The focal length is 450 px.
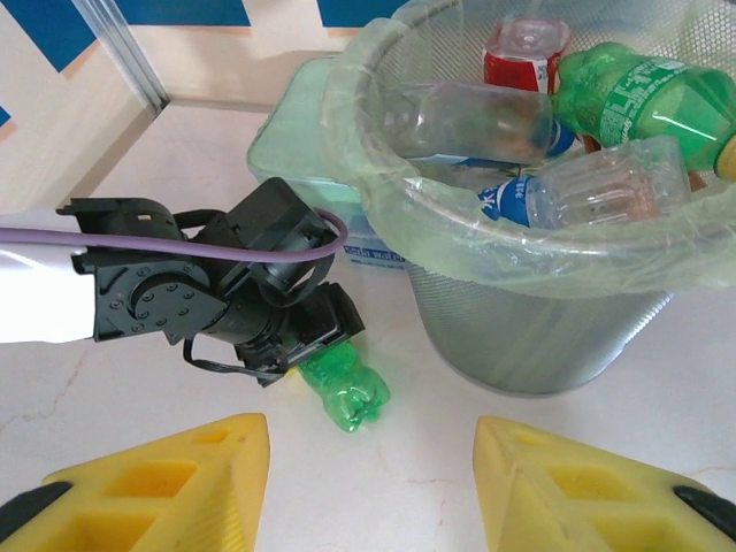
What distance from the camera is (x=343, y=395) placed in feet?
1.37

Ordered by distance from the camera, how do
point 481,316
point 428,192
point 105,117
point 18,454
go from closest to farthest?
1. point 428,192
2. point 481,316
3. point 18,454
4. point 105,117

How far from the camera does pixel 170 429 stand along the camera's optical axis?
0.49 meters

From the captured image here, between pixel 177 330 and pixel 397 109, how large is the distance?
204 millimetres

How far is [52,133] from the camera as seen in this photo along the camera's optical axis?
723 millimetres

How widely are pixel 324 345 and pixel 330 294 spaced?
0.168 feet

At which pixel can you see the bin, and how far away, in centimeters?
(541, 309), 28.4 centimeters

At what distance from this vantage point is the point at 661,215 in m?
0.21

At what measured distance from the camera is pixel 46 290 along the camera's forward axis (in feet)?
0.73

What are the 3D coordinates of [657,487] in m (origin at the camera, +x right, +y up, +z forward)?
(0.042, -0.030, 0.064)

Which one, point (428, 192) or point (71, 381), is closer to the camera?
point (428, 192)

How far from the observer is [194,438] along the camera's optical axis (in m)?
0.08

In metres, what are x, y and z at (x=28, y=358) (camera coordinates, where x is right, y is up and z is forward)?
(-0.432, -0.105, 0.572)

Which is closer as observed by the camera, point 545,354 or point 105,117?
point 545,354

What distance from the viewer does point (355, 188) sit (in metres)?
0.27

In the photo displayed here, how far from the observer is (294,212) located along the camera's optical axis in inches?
11.82

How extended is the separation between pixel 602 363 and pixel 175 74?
83.9 centimetres

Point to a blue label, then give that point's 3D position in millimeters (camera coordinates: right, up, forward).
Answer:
(516, 200), at (86, 43, 258)
